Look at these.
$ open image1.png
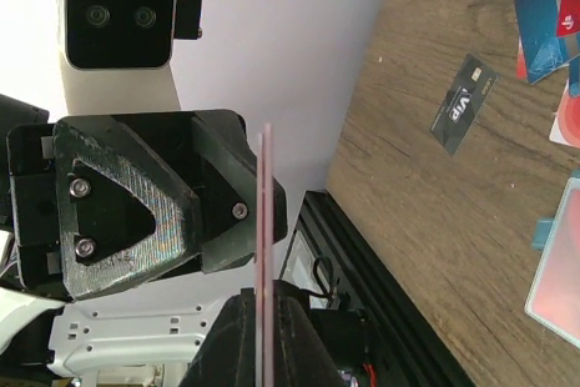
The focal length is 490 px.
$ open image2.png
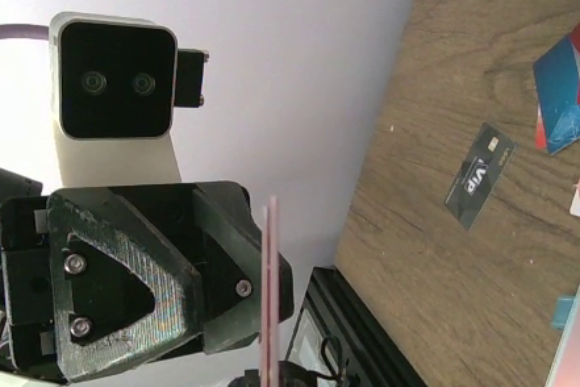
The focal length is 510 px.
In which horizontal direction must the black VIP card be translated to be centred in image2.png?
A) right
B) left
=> B
